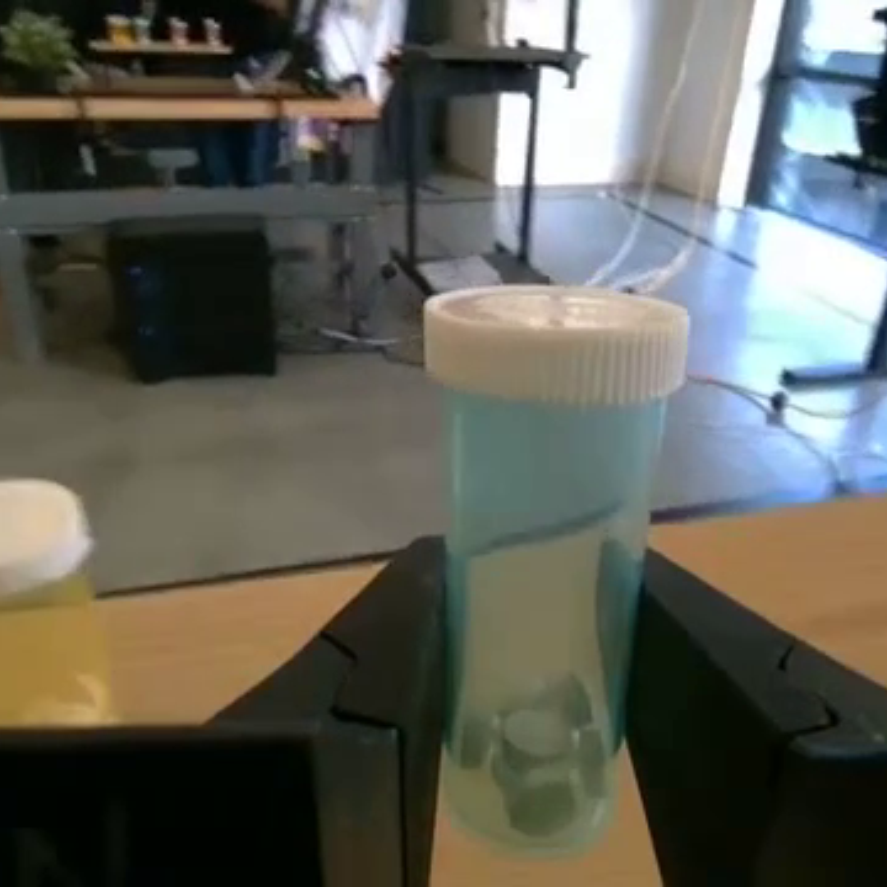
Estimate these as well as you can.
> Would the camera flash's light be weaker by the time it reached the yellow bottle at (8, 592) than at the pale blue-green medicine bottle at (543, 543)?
yes
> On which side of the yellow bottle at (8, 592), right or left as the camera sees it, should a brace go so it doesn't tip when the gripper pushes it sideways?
left
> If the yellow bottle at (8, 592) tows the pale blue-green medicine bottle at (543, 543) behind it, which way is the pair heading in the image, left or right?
left
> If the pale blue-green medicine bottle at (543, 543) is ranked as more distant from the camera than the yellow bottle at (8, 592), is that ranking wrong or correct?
wrong
